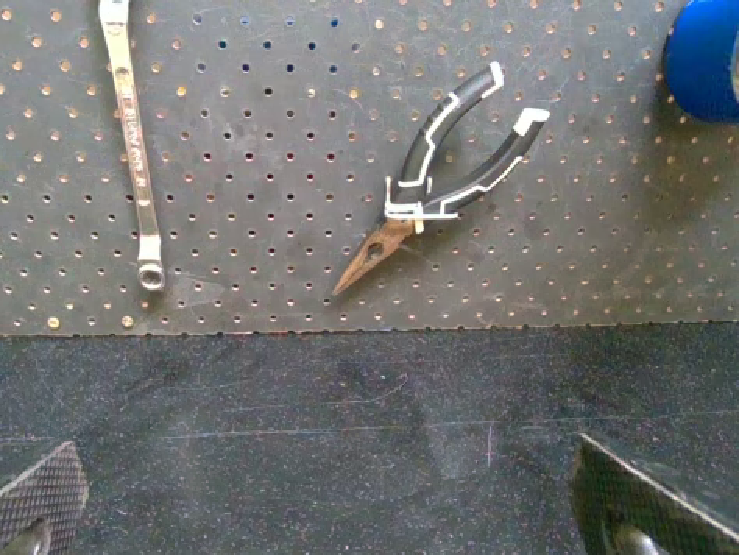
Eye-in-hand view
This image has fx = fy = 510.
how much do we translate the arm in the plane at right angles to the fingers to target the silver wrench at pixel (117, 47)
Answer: 11.9 cm to the left, then 6.7 cm up
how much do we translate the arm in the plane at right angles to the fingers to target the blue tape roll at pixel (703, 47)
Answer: 20.3 cm to the right, then 6.7 cm up
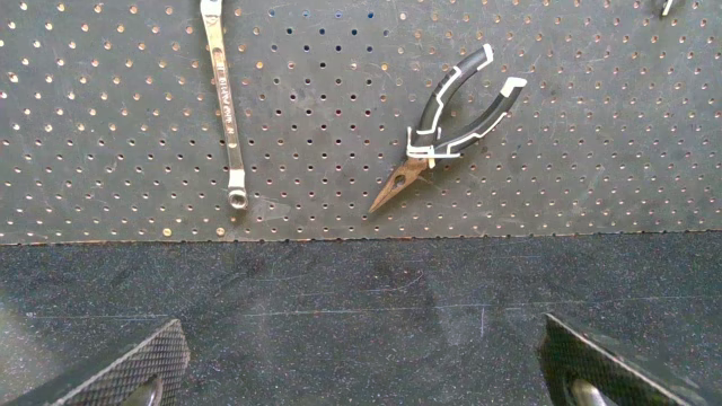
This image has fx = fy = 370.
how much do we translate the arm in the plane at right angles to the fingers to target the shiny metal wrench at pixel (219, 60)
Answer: 11.7 cm to the left, then 4.8 cm up
